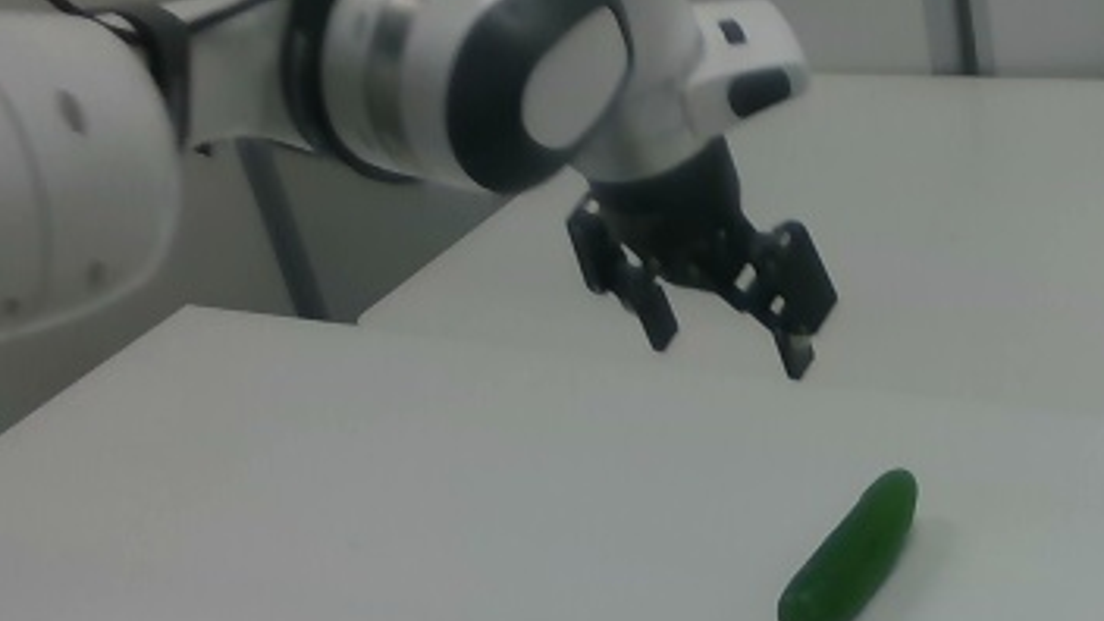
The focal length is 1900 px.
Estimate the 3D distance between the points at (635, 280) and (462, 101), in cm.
25.6
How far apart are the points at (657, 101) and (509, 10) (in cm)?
11.8
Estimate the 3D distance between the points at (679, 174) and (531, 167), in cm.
13.0
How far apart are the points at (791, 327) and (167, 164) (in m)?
0.427
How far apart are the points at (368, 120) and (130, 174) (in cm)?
19.7
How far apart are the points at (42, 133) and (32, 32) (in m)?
0.044
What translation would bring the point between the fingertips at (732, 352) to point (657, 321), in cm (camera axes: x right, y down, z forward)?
-4.4, -1.8, 0.5
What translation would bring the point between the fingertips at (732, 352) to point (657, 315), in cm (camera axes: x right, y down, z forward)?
-4.3, -2.2, 0.3
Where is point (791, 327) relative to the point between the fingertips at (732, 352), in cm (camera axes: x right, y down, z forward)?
3.4, -0.9, -6.1
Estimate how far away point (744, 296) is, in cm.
101.9
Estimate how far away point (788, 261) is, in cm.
98.9
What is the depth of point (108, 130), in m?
0.639
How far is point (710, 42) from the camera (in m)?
0.935
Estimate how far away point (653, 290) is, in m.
1.090
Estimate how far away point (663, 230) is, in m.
0.973
